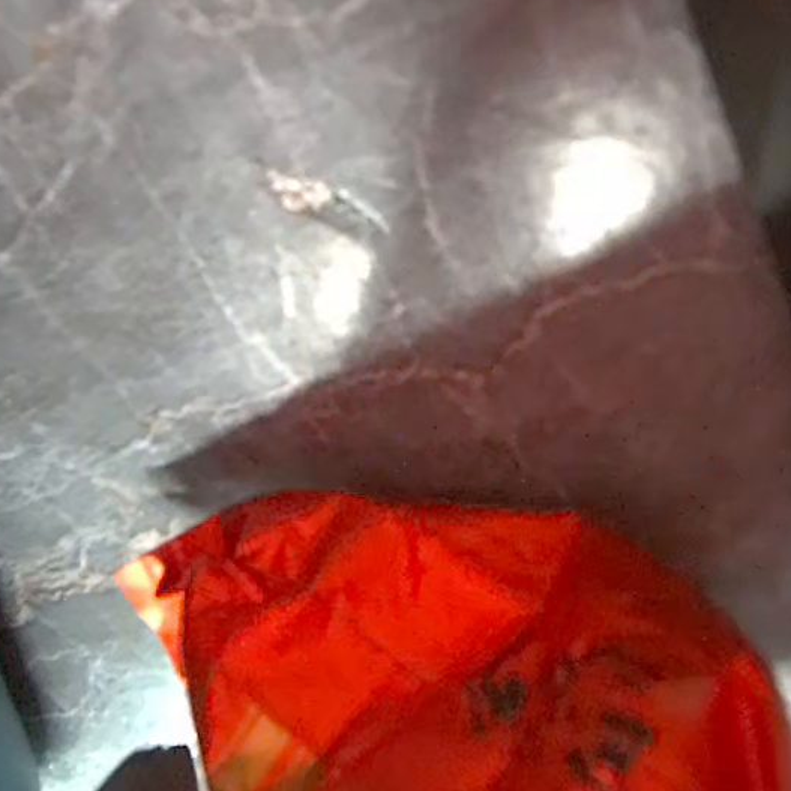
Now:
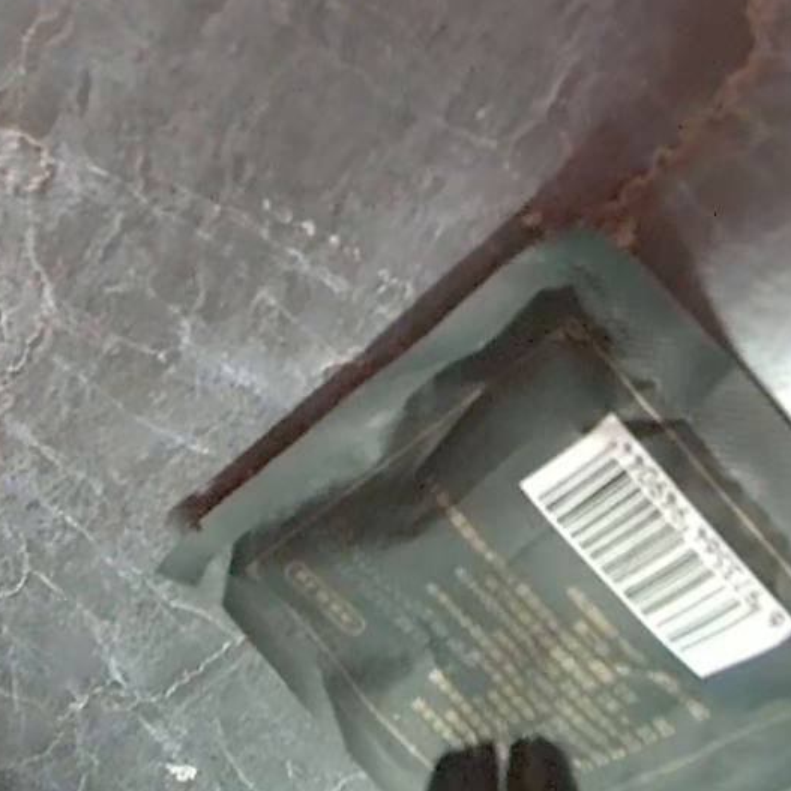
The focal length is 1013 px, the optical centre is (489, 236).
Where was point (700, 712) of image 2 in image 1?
out of view
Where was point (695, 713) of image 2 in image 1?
out of view
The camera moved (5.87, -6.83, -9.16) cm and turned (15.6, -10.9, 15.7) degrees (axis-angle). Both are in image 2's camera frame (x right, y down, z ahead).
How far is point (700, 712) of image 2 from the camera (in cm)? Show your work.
Match in image 1: out of view, so can't triangulate
Estimated depth ≈ 14.0 cm
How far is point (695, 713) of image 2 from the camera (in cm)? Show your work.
Match in image 1: out of view, so can't triangulate
Estimated depth ≈ 14.1 cm
